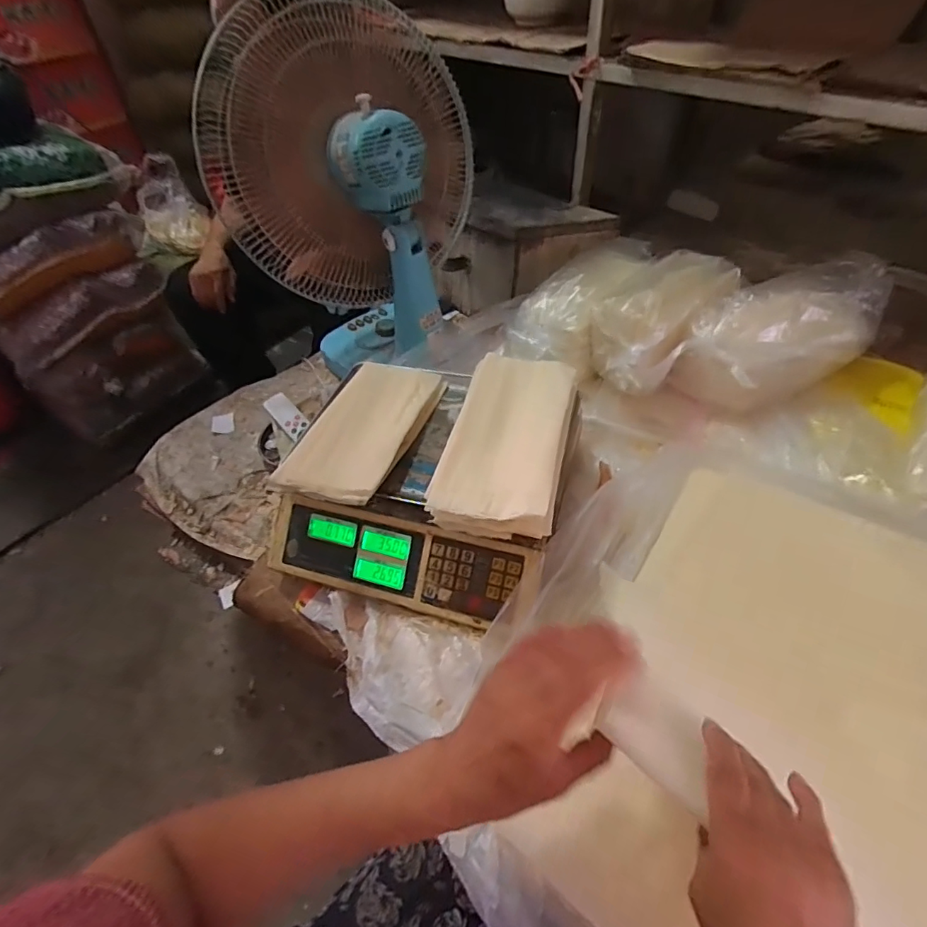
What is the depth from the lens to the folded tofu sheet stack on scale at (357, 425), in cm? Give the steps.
Edge pixels: (270, 487), (440, 375)
True span across the view ≈ 25.5 cm
Span in the image = √((440 - 270)² + (487 - 375)²) = 204 px
Focal length ≈ 500 px
Depth = focal length × true span / span in the image = 500 × 25.5 / 204 = 62.5 cm
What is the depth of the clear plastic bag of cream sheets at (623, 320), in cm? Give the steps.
Edge pixels: (533, 293), (737, 291)
True span across the view ≈ 33.1 cm
Span in the image = √((737 - 533)² + (293 - 291)²) = 204 px
Depth = focal length × true span / span in the image = 500 × 33.1 / 204 = 81.1 cm
